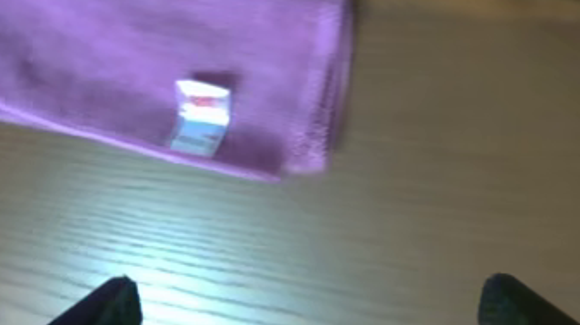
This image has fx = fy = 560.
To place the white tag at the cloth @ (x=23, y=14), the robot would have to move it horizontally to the left in the image.
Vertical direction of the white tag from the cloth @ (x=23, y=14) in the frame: down
